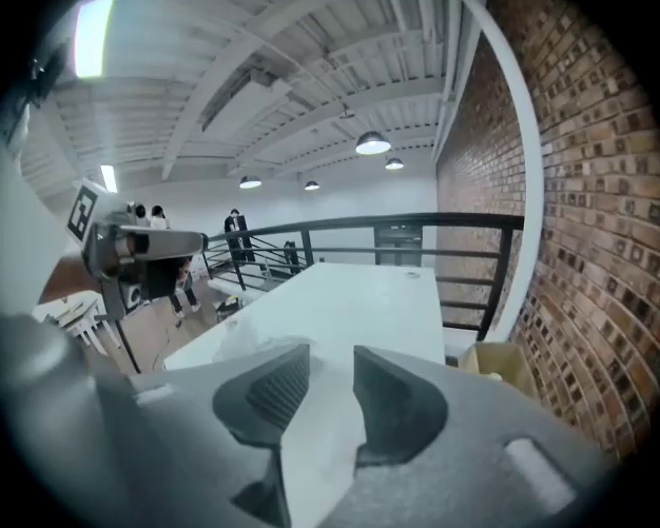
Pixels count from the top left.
**I'd like the distance from the camera to point (229, 167). Report lengths in feet. Answer in JSON.**
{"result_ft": 12.7}

**How far would I have to move to get from point (356, 156) to point (267, 141) in a straight line (feet)? Answer in JSON.**
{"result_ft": 12.4}

**camera to point (356, 156) distance pls
Report lengths in feet. Answer in JSON.**
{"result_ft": 17.9}

**Point (188, 317) is how far from the camera (feet)? Answer in JSON.**
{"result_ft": 6.1}

**Estimate the real-world distance between point (229, 167) and point (398, 131). Report lengths in feet. Answer in JSON.**
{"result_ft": 16.0}

